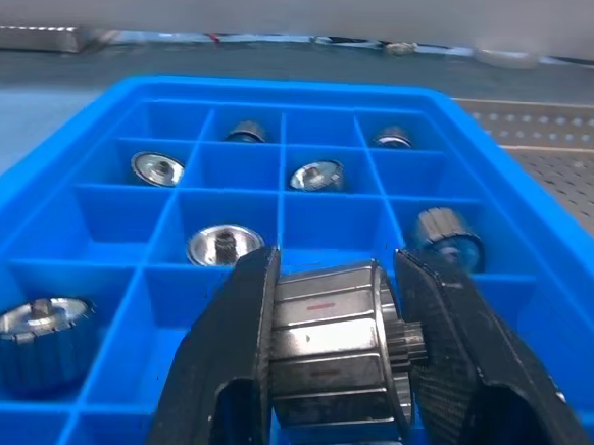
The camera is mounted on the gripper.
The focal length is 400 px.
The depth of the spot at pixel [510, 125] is 36 cm.
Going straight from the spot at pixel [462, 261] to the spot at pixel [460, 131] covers 9 cm.
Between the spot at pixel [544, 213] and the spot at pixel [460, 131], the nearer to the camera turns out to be the spot at pixel [544, 213].
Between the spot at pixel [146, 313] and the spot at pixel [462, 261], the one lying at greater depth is the spot at pixel [462, 261].
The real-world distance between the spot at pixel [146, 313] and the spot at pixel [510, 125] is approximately 34 cm.
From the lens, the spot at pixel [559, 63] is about 63 cm away.
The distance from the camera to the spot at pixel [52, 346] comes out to 13 cm.
